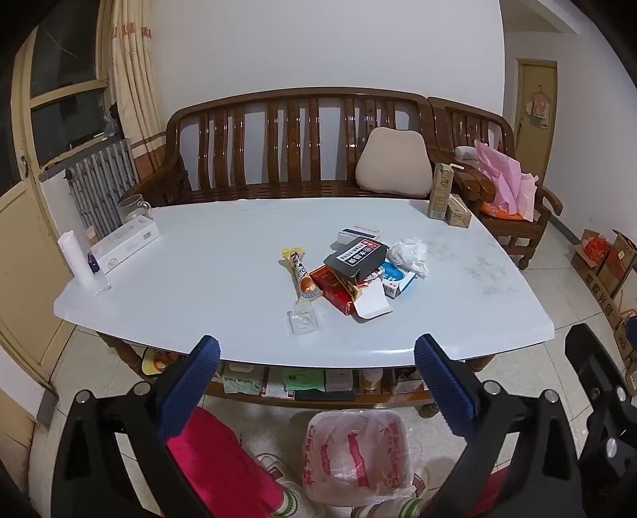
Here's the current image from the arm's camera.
**Question:** Does the camera see the spot at pixel (157, 136) at a greater distance than the spot at pixel (239, 265)? True or false?
**Answer:** True

**Question:** From where the camera sits, does the spot at pixel (262, 203) lie nearer than the spot at pixel (225, 251)? True or false?
**Answer:** False

**Question:** Compute the depth of the spot at pixel (400, 427) in camera coordinates. Give it in cm. No need to be exact.
**Answer:** About 44 cm.

**Question:** From the camera's viewpoint, is the spot at pixel (314, 348) closer in than the spot at pixel (249, 279)? True or false?
**Answer:** True

